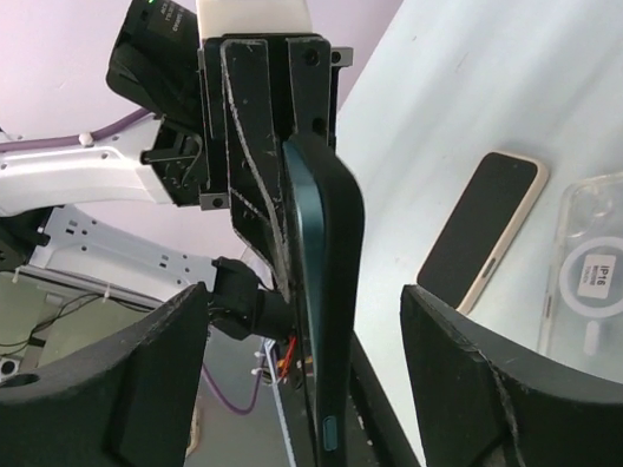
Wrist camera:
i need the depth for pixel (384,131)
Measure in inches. Somewhere near 25.2 in.
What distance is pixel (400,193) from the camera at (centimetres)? It's about 55.4 cm away.
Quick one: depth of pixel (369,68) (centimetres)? Roughly 75.1 cm from the viewpoint.
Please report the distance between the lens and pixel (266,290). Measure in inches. Its depth is about 24.7 in.
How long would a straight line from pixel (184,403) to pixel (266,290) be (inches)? Close to 20.1 in.
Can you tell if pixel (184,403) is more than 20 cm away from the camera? no
